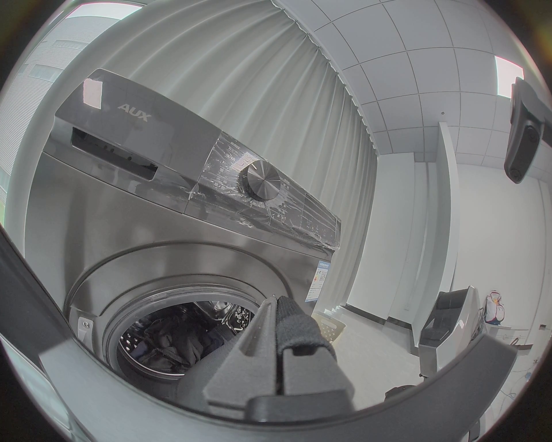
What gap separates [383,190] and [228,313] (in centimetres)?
291.1

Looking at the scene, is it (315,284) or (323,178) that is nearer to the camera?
(315,284)

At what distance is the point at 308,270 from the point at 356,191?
1.782 metres

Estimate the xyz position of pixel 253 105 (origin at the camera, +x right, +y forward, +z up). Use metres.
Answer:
(-0.126, 0.717, 0.656)

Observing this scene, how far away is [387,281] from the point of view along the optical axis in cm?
183.3

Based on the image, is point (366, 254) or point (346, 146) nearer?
point (346, 146)

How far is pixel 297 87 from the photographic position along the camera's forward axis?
0.910 m

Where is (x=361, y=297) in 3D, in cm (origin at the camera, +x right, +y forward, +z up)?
(135.8, 200.4, -121.8)

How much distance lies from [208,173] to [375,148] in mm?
3249

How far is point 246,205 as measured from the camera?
0.650 ft

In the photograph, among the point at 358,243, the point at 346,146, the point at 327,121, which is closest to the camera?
the point at 327,121

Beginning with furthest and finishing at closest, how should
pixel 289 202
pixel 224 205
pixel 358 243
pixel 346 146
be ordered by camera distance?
1. pixel 358 243
2. pixel 346 146
3. pixel 289 202
4. pixel 224 205

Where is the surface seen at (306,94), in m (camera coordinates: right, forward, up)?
(0.251, 0.983, 1.032)

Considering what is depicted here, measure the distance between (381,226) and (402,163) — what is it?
51.17 inches

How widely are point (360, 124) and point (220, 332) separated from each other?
107.09 inches

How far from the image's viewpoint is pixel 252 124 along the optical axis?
2.404ft

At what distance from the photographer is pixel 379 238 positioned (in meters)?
2.118

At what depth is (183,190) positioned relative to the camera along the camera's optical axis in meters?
0.149

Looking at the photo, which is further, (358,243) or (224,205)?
(358,243)

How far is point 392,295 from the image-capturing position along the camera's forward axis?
1.716 metres

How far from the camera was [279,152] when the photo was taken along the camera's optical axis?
2.856 feet

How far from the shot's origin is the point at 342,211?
1521 millimetres

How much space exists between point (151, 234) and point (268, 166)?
0.175 meters
